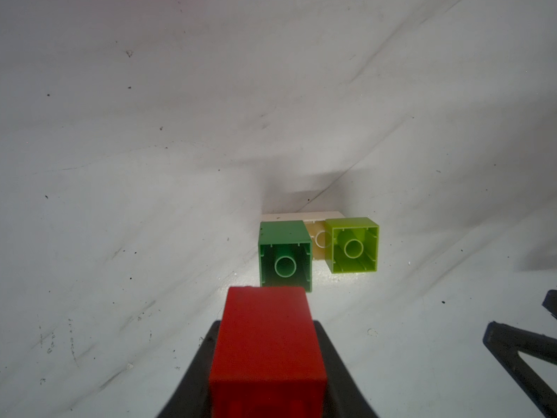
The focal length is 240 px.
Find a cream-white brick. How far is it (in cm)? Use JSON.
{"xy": [303, 216], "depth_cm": 18.6}
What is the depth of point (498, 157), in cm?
18.3
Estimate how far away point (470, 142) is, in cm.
18.1
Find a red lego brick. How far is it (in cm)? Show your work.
Position in the image: (269, 347)
Edge pixels: (214, 352), (320, 352)
Size in the image = 320 − 214 = 106 px
Real size ≈ 3.2 cm
Depth = focal length × real size / size in the image = 240 × 3.2 / 106 = 7.2 cm
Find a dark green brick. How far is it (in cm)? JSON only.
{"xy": [285, 256], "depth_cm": 13.9}
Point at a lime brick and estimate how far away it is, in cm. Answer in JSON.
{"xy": [355, 245], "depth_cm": 16.1}
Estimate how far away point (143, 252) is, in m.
0.199
